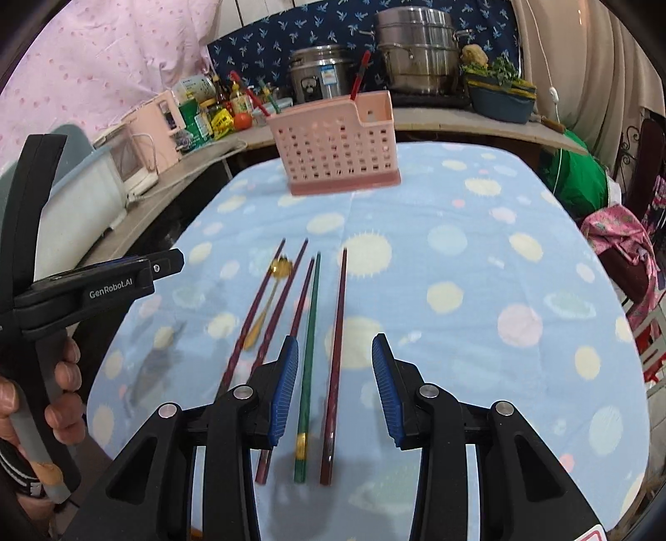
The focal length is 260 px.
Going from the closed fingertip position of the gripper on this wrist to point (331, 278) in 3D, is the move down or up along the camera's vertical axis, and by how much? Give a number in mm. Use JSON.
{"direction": "up", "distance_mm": 37}

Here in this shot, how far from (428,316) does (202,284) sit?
0.278m

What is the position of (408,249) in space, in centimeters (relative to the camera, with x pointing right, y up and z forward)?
(8.2, 3.3, 27.7)

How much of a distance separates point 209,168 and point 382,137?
55.1cm

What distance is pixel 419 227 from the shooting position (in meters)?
0.298

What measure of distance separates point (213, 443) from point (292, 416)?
5.70 inches

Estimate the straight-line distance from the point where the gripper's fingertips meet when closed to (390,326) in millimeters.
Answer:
103

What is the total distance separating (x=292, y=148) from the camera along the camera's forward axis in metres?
0.357

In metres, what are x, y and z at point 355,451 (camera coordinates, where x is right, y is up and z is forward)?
(0.015, -0.123, 0.154)

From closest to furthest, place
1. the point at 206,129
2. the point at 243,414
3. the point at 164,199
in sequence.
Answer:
the point at 243,414
the point at 164,199
the point at 206,129

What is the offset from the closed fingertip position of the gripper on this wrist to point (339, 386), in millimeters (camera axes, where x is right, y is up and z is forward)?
(2, -48, 63)

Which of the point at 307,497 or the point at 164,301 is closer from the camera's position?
the point at 307,497

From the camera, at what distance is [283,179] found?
48.4 cm

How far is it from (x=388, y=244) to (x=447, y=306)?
0.104 meters

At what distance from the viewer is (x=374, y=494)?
0.129 m

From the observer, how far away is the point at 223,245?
363mm

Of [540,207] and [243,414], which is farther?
[540,207]

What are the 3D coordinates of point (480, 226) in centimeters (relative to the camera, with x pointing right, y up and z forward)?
(18.0, 6.5, 27.9)

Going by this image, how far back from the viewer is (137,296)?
104 millimetres

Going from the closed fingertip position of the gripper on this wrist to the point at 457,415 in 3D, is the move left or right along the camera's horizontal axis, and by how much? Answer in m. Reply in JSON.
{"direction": "right", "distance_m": 0.035}

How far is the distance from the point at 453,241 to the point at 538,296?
0.115 metres

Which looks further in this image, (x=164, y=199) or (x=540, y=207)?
(x=164, y=199)

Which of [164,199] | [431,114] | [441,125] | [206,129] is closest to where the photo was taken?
[164,199]

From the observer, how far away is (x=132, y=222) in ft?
1.283

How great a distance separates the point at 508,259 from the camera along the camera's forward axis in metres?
0.235

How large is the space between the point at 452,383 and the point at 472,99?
0.831 metres

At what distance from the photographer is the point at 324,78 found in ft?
2.267
